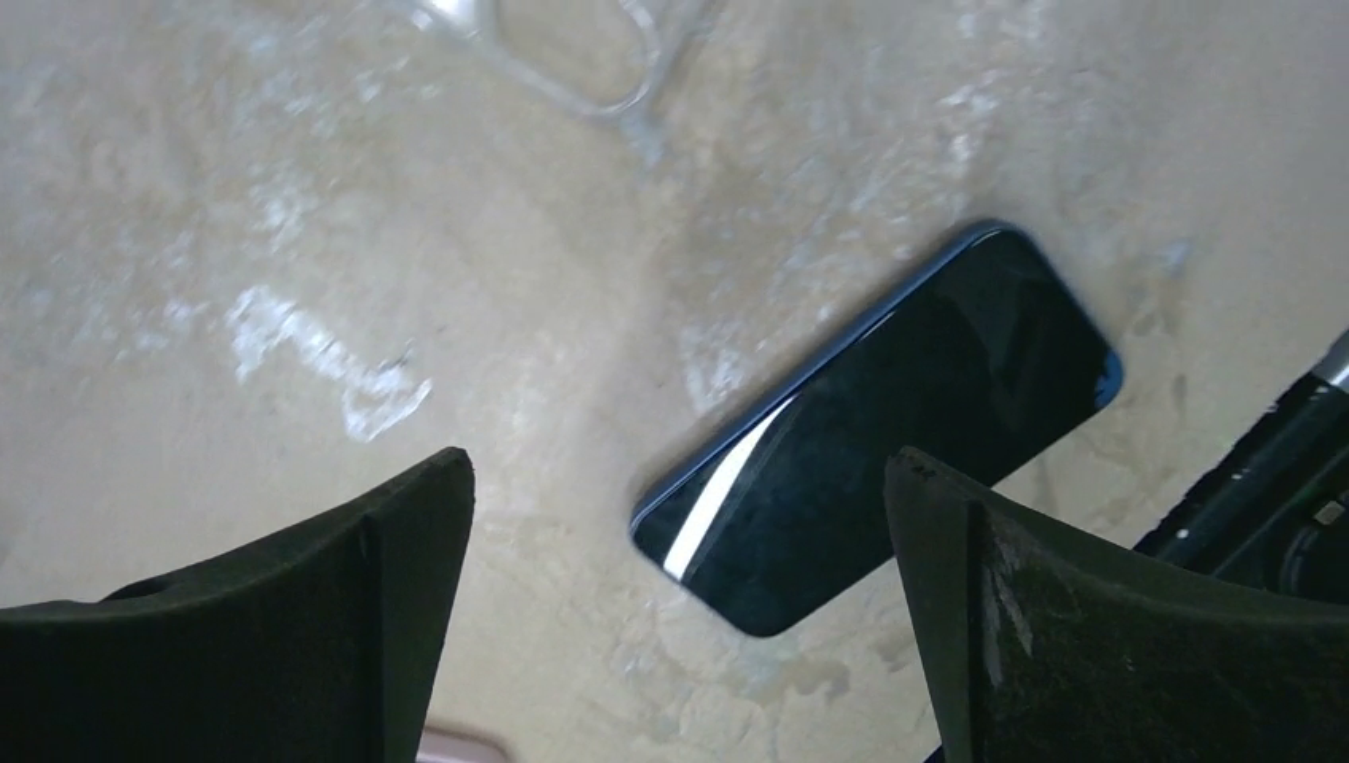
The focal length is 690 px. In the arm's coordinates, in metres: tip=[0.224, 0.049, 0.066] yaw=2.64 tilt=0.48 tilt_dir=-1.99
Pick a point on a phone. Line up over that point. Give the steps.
Phone: pixel (968, 372)
Going straight down, the gripper lands at: (690, 360)
Gap right in the image ≈ 0.081 m
Gap up in the image ≈ 0.000 m
Image right, in the arm's axes = (cos(yaw), sin(yaw)) = (cos(2.64), sin(2.64)) = (-0.877, 0.481)
Image up, in the arm's axes = (-sin(yaw), cos(yaw)) = (-0.481, -0.877)
Move = gap right · image right + gap up · image up = 0.081 · (-0.877, 0.481) + 0.000 · (-0.481, -0.877) = (-0.071, 0.039) m
Target = tip + move = (0.224, 0.049) + (-0.071, 0.039) = (0.153, 0.088) m
Distance to move = √((-0.071)² + 0.039²) = 0.081 m
Already lined up (within 0.02 m)? 0.081 ≥ 0.02, so no
